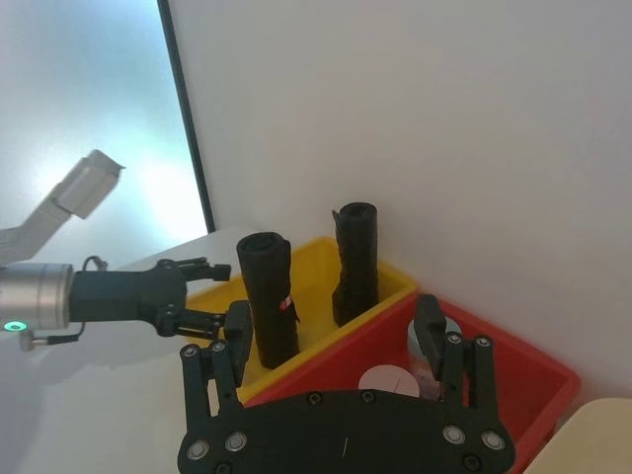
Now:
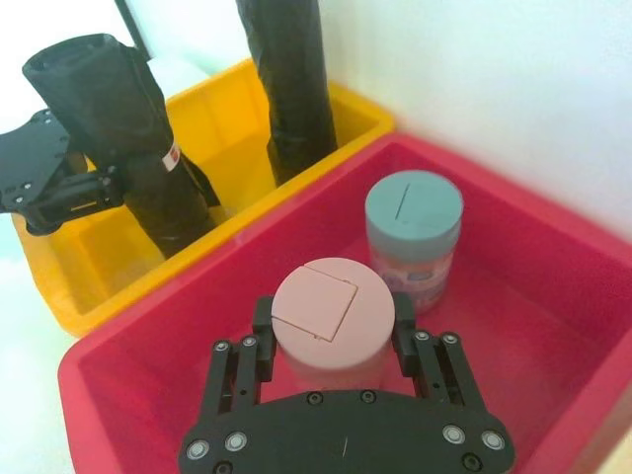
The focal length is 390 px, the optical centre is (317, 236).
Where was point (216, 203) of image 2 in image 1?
[295, 331]
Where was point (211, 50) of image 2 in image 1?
[278, 226]
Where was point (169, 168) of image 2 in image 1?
[289, 305]
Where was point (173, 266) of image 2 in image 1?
[297, 361]
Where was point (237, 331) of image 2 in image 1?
hidden
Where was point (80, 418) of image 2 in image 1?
hidden
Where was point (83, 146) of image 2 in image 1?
[251, 290]
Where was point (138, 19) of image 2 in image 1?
[214, 196]
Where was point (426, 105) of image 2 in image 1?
[435, 277]
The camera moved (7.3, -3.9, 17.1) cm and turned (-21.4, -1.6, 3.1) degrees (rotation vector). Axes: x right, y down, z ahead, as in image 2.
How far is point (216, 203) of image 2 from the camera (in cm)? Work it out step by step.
In image 1: (295, 331)
Lens distortion: small
Corrected for the turn = (295, 331) rotated by (21.4, 1.6, -3.1) degrees = (307, 184)
Parallax in x = 307 - 216 = 91 px
Pixels from centre = 307 - 317 = -10 px
Depth = (focal length * move right - pixels from centre * move ahead) / parallax = (390 * 7.3 - (-10) * 17.1) / 91 = (2847 - (-171)) / 91 = 3018 / 91 = 33.2 cm
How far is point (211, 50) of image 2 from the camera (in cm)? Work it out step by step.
In image 1: (278, 226)
Lens distortion: small
Corrected for the turn = (278, 226) rotated by (21.4, 1.6, -3.1) degrees = (282, 74)
Parallax in x = 282 - 211 = 71 px
Pixels from centre = 282 - 317 = -35 px
Depth = (focal length * move right - pixels from centre * move ahead) / parallax = (390 * 7.3 - (-35) * 17.1) / 71 = (2847 - (-598.5)) / 71 = 3445.5 / 71 = 48.5 cm
